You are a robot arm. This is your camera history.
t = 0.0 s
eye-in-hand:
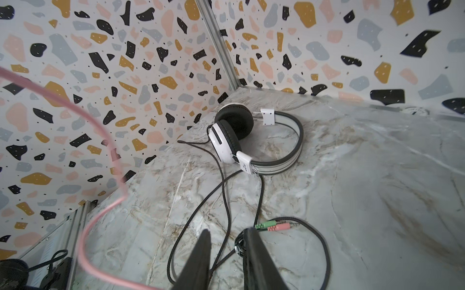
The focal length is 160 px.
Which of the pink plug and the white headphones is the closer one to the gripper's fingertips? The pink plug.
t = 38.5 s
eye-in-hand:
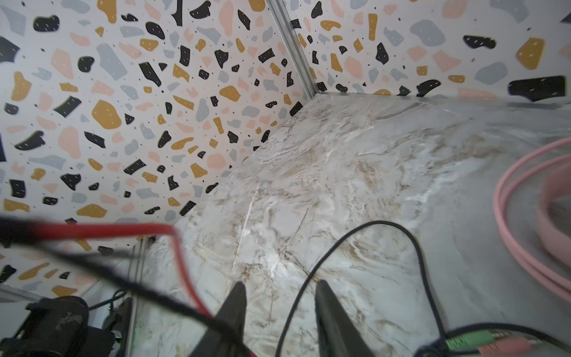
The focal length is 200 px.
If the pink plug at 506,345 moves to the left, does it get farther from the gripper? No.
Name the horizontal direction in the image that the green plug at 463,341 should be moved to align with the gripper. Left.
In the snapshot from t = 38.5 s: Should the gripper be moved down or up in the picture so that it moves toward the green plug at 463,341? Down.
